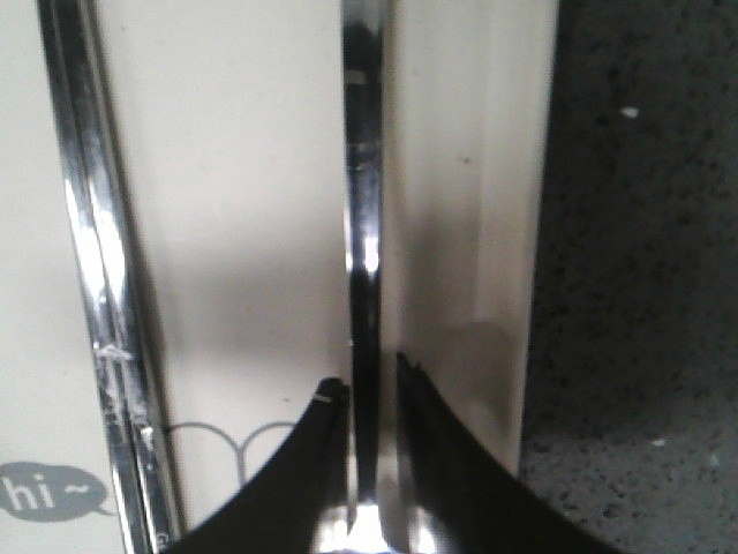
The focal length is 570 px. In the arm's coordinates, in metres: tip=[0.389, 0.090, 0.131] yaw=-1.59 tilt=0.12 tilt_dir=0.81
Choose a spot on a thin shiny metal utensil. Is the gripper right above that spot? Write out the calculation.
Thin shiny metal utensil: at (132, 418)
Going straight down, the gripper lands at: (383, 394)
Error right in the image ~ -0.059 m
Error up in the image ~ -0.007 m
Image right, in the arm's axes = (cos(yaw), sin(yaw)) = (cos(-1.59), sin(-1.59)) = (-0.019, -1.000)
Image up, in the arm's axes = (-sin(yaw), cos(yaw)) = (1.000, -0.019)
Move = error right * image right + error up * image up = -0.059 * (-0.019, -1.000) + (-0.007) * (1.000, -0.019) = (-0.006, 0.059) m
Goal = tip + move = (0.389, 0.090) + (-0.006, 0.059) = (0.383, 0.149) m
Length of the move = sqrt((-0.006)**2 + 0.059**2) = 0.059 m
Lined up (within 0.02 m)? 0.059 >= 0.02, so no
